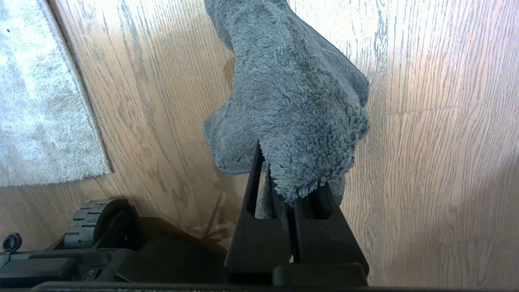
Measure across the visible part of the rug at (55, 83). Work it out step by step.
True size ~ 28.8 cm
Endpoints: (55, 20), (55, 183)
Size in the image = 183 - 20 = 163 px
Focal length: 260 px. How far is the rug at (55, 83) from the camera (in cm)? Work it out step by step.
Distance = focal length * true size / size in the image = 260 * 28.8 / 163 = 45.9 cm
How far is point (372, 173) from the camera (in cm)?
50.9
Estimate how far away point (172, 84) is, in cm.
45.0
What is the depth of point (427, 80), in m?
0.442
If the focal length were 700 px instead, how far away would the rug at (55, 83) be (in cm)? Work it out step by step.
Distance = focal length * true size / size in the image = 700 * 28.8 / 163 = 123.7 cm
